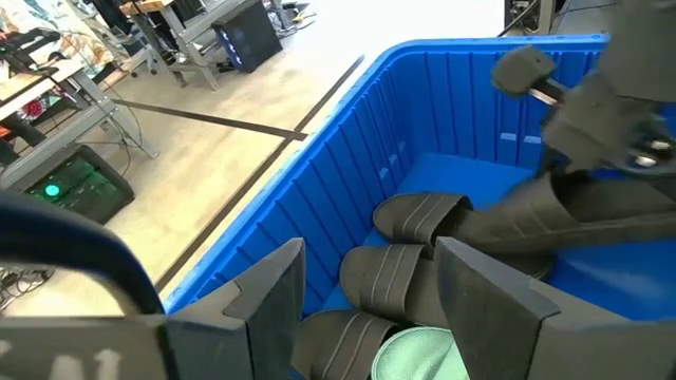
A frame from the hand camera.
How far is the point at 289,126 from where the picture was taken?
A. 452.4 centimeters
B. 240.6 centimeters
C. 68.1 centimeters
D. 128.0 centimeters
B. 240.6 centimeters
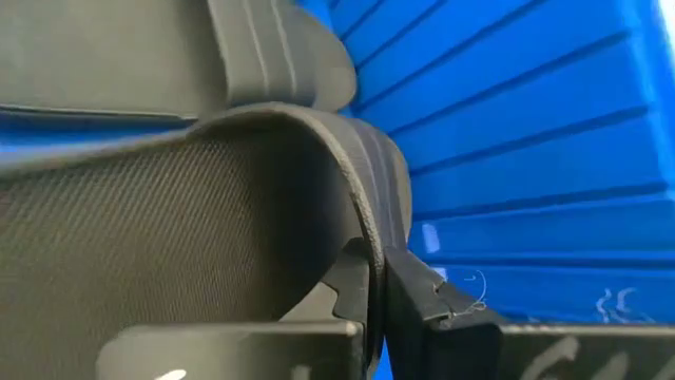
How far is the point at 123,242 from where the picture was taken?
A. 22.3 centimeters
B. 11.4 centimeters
B. 11.4 centimeters
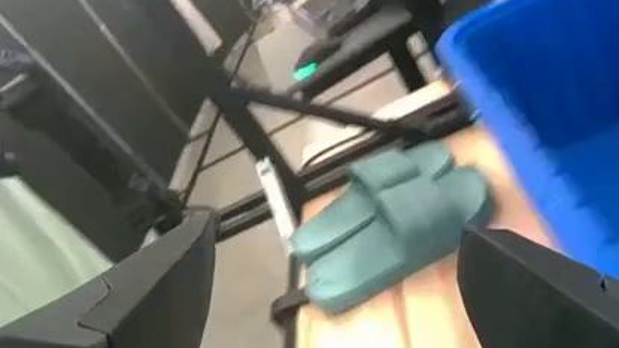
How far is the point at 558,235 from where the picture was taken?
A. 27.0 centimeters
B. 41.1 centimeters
A. 27.0 centimeters
